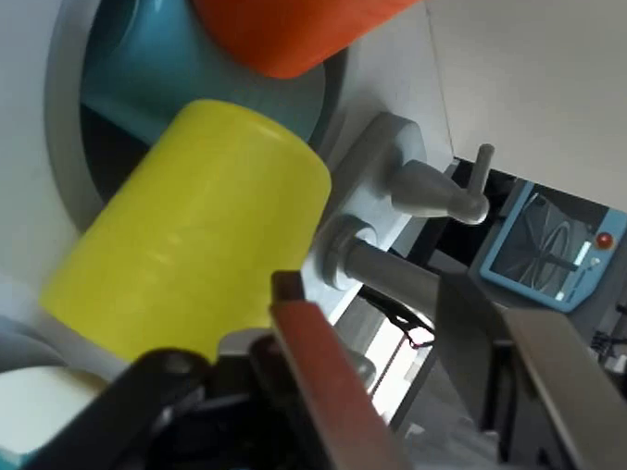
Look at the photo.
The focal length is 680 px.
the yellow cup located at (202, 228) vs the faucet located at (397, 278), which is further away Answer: faucet
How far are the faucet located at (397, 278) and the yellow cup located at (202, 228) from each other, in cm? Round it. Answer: 17
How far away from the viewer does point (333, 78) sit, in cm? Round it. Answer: 31
